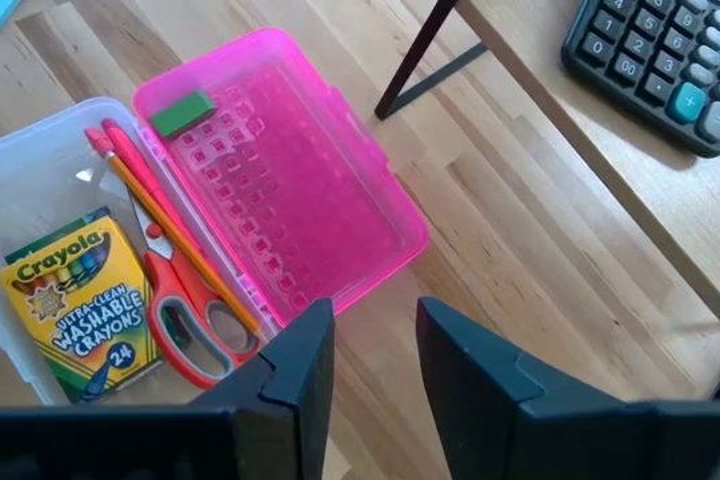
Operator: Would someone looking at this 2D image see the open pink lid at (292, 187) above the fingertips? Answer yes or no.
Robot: Yes.
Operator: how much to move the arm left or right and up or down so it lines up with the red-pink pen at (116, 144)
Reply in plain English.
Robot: The alignment correction needed for the red-pink pen at (116, 144) in the end effector's frame is 0.170 meters left and 0.013 meters up.
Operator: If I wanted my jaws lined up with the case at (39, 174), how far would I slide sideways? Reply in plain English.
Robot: The left/right displacement of the case at (39, 174) relative to the tool tip is 0.224 meters left.
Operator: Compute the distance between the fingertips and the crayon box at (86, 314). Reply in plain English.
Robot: The gap from the gripper tips to the crayon box at (86, 314) is around 0.229 meters.
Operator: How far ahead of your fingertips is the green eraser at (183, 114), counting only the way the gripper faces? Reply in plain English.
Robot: In the gripper's forward direction, the gap from the tips to the green eraser at (183, 114) measures 0.253 meters.
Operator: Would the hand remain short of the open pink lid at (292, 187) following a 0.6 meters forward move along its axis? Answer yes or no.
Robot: No
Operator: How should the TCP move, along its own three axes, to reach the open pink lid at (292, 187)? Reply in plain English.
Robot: The TCP reaches the open pink lid at (292, 187) after a tool-frame translation of 0.049 meters left, 0.026 meters down and 0.246 meters forward.
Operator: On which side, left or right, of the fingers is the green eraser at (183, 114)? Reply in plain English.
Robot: Horizontally, the green eraser at (183, 114) is offset from the gripper to the left.
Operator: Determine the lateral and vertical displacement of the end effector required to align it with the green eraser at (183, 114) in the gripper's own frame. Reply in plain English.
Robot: The alignment correction needed for the green eraser at (183, 114) in the end effector's frame is 0.133 meters left and 0.030 meters up.
